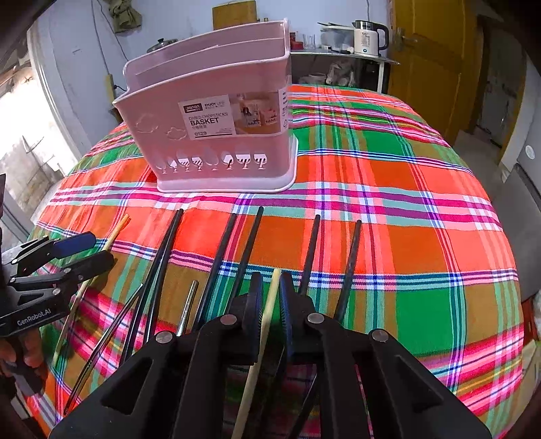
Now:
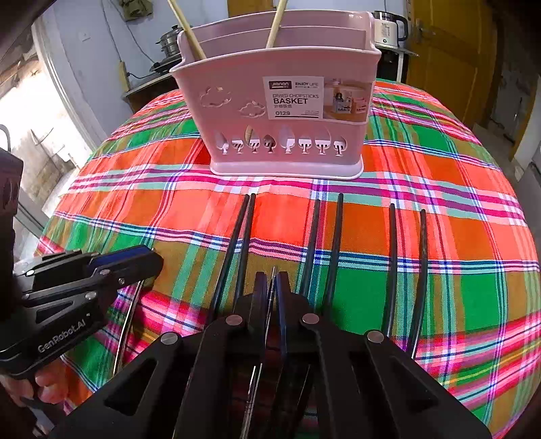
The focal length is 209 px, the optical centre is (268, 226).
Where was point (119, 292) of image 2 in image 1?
[78, 294]
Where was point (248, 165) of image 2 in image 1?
[185, 183]
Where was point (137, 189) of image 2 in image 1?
[100, 204]
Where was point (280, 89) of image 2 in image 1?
[193, 112]
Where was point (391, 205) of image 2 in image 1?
[316, 216]
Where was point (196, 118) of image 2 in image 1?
[137, 142]
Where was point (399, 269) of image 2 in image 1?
[312, 284]
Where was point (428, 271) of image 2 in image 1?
[352, 286]
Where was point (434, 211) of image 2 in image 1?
[369, 221]
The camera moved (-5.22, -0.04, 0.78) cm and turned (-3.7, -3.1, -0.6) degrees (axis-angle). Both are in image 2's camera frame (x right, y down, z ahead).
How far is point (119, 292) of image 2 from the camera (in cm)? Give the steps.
Match in image 1: (78, 294)
Lens distortion: too large to triangulate
Depth by eye: about 13.4 cm
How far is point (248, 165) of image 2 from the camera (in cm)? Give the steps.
Match in image 1: (185, 183)
Lens distortion: too large to triangulate
Depth by eye: about 17.8 cm
